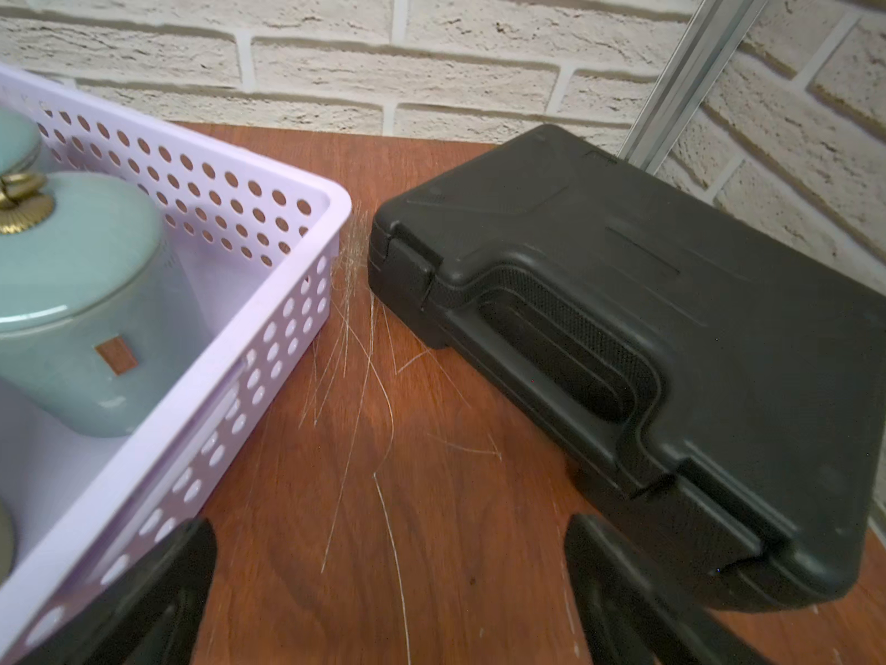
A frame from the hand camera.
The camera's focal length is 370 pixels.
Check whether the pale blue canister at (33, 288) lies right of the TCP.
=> No
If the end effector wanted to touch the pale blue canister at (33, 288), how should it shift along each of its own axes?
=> Left 11.8 cm / up 4.4 cm / forward 5.0 cm
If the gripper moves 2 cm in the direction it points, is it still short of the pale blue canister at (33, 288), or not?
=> Yes
